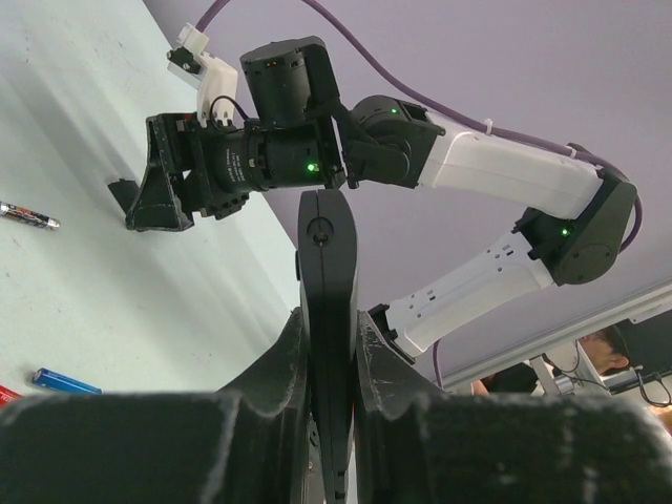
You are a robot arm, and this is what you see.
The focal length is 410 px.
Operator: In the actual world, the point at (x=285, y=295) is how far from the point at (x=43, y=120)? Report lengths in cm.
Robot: 38.1 cm
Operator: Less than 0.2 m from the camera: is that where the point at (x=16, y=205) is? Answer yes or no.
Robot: No
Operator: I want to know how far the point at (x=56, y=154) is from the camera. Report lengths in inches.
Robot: 14.5 in
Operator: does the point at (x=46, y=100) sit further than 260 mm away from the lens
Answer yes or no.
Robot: Yes
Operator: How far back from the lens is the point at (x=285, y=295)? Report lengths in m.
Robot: 0.648 m
